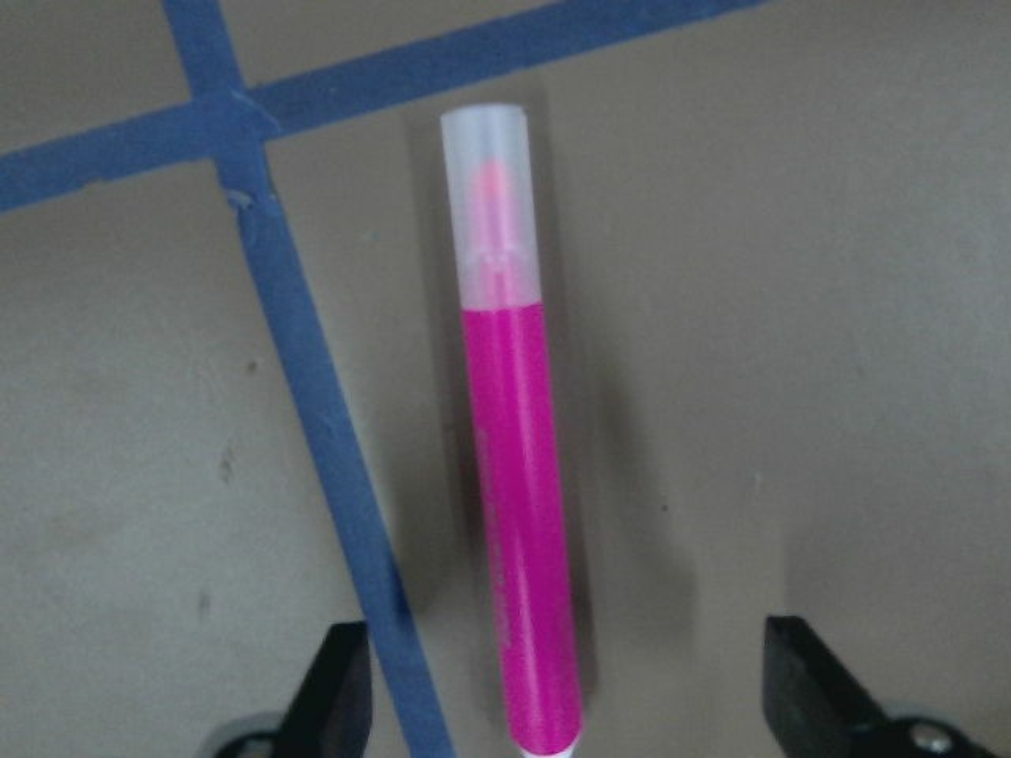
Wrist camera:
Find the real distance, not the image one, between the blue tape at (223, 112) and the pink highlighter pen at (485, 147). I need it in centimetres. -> In the real scene, the blue tape at (223, 112) and the pink highlighter pen at (485, 147) are separated by 5.0 cm, point to point.
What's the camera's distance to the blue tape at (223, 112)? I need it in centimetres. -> From where the picture was taken, the blue tape at (223, 112) is about 13.8 cm away.
